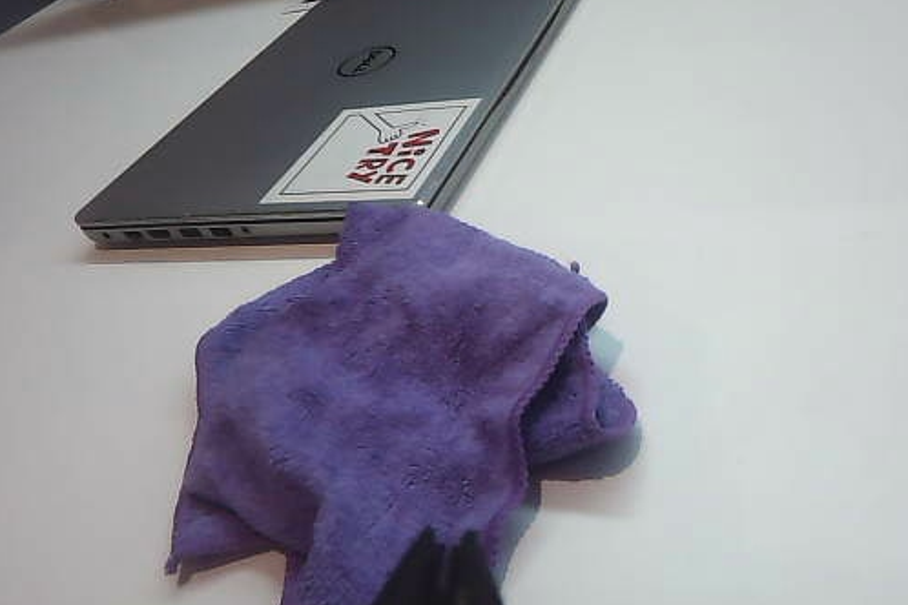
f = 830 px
**Question:** Figure out whether the laptop lies left or right of the hand. Tell me briefly.
**Answer:** Left, as far as I can tell.

**Question:** you're the gripper. is the rag less than 40 centimetres from your fingertips? Return a boolean.
**Answer:** True

**Question:** Robot, how far forward along the gripper's pointing direction is the laptop from your fingertips? I need it in centimeters. Answer in a sentence.
**Answer:** It's 39.6 centimetres.

